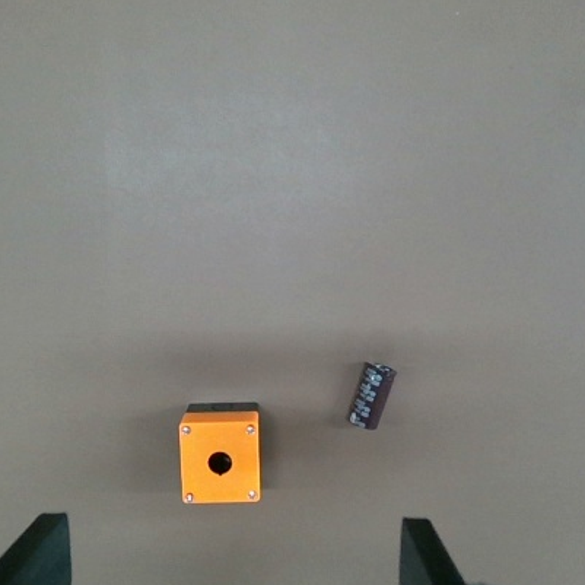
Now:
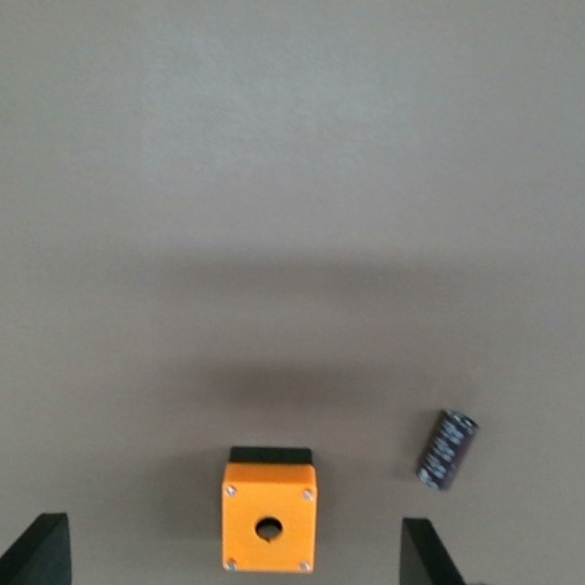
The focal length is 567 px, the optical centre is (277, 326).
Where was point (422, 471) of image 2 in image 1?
[352, 414]
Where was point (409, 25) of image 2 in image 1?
[310, 50]
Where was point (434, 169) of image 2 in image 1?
[340, 161]
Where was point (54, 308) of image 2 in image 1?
[35, 289]
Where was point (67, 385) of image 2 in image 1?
[46, 356]
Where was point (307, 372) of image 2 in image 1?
[249, 334]
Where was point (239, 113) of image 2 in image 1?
[182, 122]
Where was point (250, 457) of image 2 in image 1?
[204, 409]
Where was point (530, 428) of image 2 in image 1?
[441, 374]
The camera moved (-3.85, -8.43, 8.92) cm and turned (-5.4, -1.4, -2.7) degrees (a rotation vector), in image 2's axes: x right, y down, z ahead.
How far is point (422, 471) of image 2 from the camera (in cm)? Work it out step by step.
Match in image 1: (352, 414)
Lens distortion: small
Corrected for the turn = (352, 414) rotated by (5.4, 1.4, 2.7) degrees = (362, 364)
Disparity in y = 364 - 471 = -107 px
Pixels from centre = 364 - 326 = 38 px
Depth = (focal length * move down - pixels from centre * move ahead) / disparity = (567 * (-8.43) - 38 * 8.92) / (-107) = (-4779.81 - 338.96) / (-107) = -5118.77 / (-107) = 47.8 cm
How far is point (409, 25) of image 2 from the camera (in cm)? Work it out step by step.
Match in image 1: (310, 50)
Lens distortion: small
Corrected for the turn = (310, 50) rotated by (5.4, 1.4, 2.7) degrees = (341, -18)
Disparity in x = 341 - 409 = -68 px
Pixels from centre = 341 - 277 = 64 px
Depth = (focal length * move right - pixels from centre * move ahead) / disparity = (567 * (-3.85) - 64 * 8.92) / (-68) = (-2182.95 - 570.88) / (-68) = -2753.83 / (-68) = 40.5 cm
